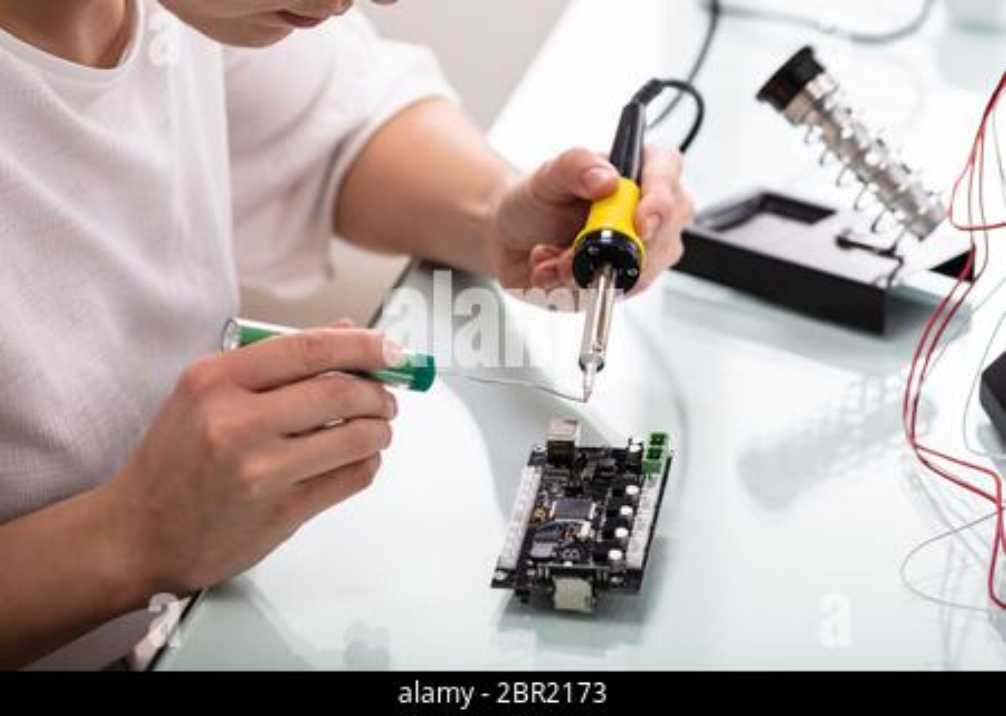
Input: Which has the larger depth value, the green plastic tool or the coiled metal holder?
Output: the coiled metal holder
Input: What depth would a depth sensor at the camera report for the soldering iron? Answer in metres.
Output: approx. 1.17 meters
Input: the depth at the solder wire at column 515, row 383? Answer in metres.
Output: approx. 1.23 meters
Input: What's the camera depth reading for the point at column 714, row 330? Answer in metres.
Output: approx. 1.27 meters
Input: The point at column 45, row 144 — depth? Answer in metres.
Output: approx. 1.20 meters
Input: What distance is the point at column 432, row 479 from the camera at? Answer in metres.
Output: approx. 1.16 meters
